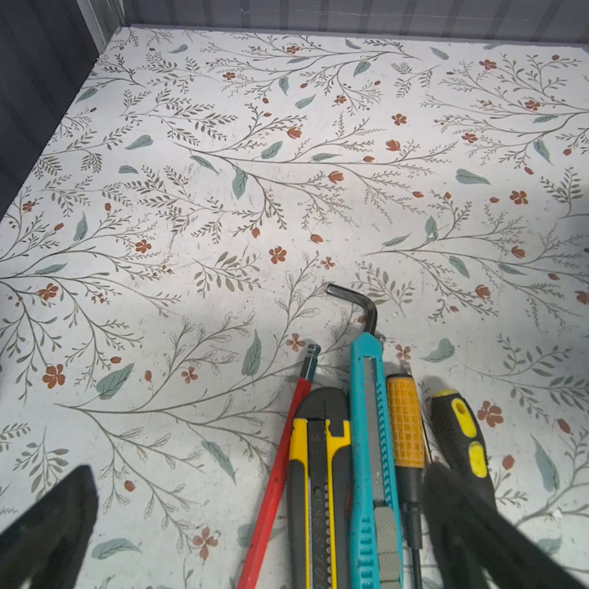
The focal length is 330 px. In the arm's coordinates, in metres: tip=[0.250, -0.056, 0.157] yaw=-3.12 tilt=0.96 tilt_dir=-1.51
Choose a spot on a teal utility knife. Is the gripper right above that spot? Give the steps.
Teal utility knife: pixel (373, 448)
Where the gripper would land: (267, 486)
Error right in the image ≈ 0.071 m
Error up in the image ≈ 0.020 m
Image right, in the arm's axes = (cos(yaw), sin(yaw)) = (cos(-3.12), sin(-3.12)) = (-1.000, -0.022)
Image up, in the arm's axes = (-sin(yaw), cos(yaw)) = (0.022, -1.000)
Move = error right × image right + error up × image up = 0.071 × (-1.000, -0.022) + 0.020 × (0.022, -1.000) = (-0.071, -0.022) m
Goal = tip + move = (0.250, -0.056) + (-0.071, -0.022) = (0.179, -0.078) m
Distance to move = √((-0.071)² + (-0.022)²) = 0.074 m
Lined up (within 0.02 m)? 0.074 ≥ 0.02, so no
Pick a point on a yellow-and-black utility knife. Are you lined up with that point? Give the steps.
Yellow-and-black utility knife: pixel (321, 485)
Where the gripper would land: (267, 486)
Error right in the image ≈ 0.034 m
Error up in the image ≈ 0.000 m
Image right, in the arm's axes = (cos(yaw), sin(yaw)) = (cos(-3.12), sin(-3.12)) = (-1.000, -0.022)
Image up, in the arm's axes = (-sin(yaw), cos(yaw)) = (0.022, -1.000)
Move = error right × image right + error up × image up = 0.034 × (-1.000, -0.022) + 0.000 × (0.022, -1.000) = (-0.034, -0.001) m
Goal = tip + move = (0.250, -0.056) + (-0.034, -0.001) = (0.216, -0.057) m
Distance to move = √((-0.034)² + (-0.001)²) = 0.034 m
Lined up (within 0.02 m)? 0.034 ≥ 0.02, so no
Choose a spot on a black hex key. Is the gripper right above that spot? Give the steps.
Black hex key: pixel (354, 296)
Where the gripper would land: (267, 486)
Error right in the image ≈ 0.076 m
Error up in the image ≈ 0.129 m
Image right, in the arm's axes = (cos(yaw), sin(yaw)) = (cos(-3.12), sin(-3.12)) = (-1.000, -0.022)
Image up, in the arm's axes = (-sin(yaw), cos(yaw)) = (0.022, -1.000)
Move = error right × image right + error up × image up = 0.076 × (-1.000, -0.022) + 0.129 × (0.022, -1.000) = (-0.073, -0.131) m
Goal = tip + move = (0.250, -0.056) + (-0.073, -0.131) = (0.177, -0.187) m
Distance to move = √((-0.073)² + (-0.131)²) = 0.150 m
Lined up (within 0.02 m)? 0.150 ≥ 0.02, so no
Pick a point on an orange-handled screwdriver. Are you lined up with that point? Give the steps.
Orange-handled screwdriver: pixel (406, 423)
Where the gripper would land: (267, 486)
Error right in the image ≈ 0.094 m
Error up in the image ≈ 0.034 m
Image right, in the arm's axes = (cos(yaw), sin(yaw)) = (cos(-3.12), sin(-3.12)) = (-1.000, -0.022)
Image up, in the arm's axes = (-sin(yaw), cos(yaw)) = (0.022, -1.000)
Move = error right × image right + error up × image up = 0.094 × (-1.000, -0.022) + 0.034 × (0.022, -1.000) = (-0.093, -0.036) m
Goal = tip + move = (0.250, -0.056) + (-0.093, -0.036) = (0.157, -0.092) m
Distance to move = √((-0.093)² + (-0.036)²) = 0.100 m
Lined up (within 0.02 m)? 0.100 ≥ 0.02, so no
